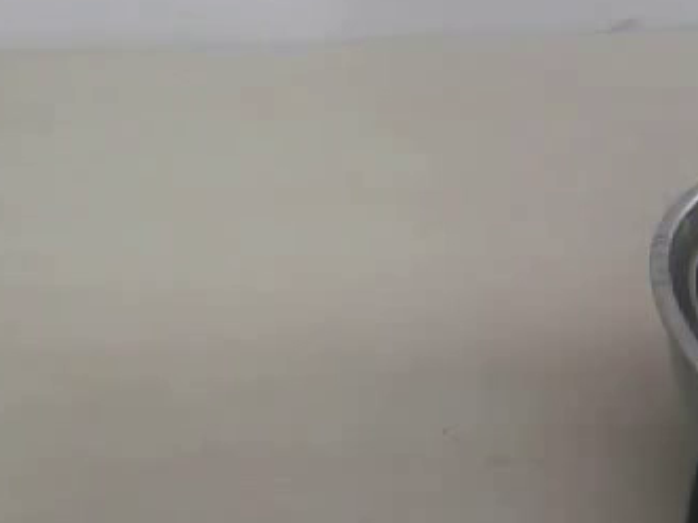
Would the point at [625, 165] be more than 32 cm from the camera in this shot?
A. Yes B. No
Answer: A. Yes
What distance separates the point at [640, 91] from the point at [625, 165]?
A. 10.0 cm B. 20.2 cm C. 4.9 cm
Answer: A. 10.0 cm
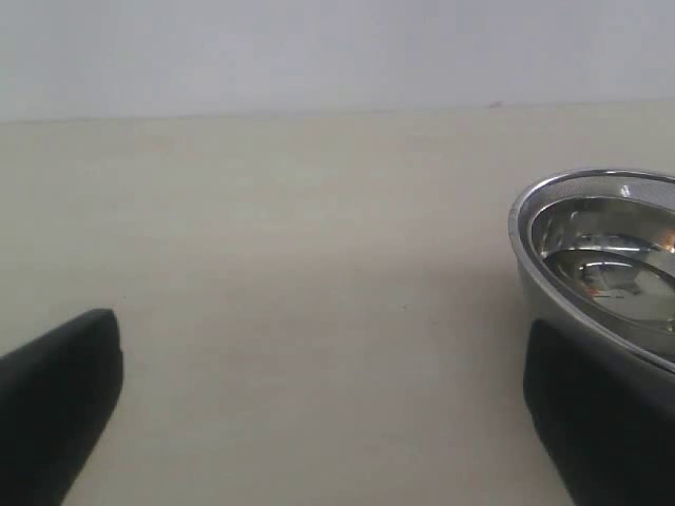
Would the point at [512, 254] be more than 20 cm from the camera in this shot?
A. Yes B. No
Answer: A. Yes
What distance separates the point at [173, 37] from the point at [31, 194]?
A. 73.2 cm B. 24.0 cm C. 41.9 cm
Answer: B. 24.0 cm
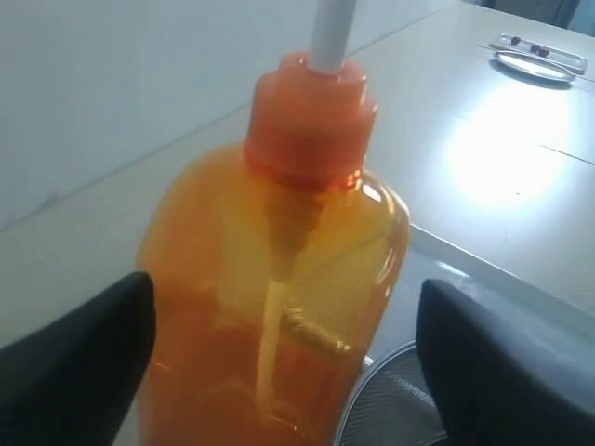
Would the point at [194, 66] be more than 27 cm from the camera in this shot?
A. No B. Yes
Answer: B. Yes
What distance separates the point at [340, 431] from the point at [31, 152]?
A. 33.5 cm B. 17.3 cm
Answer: A. 33.5 cm
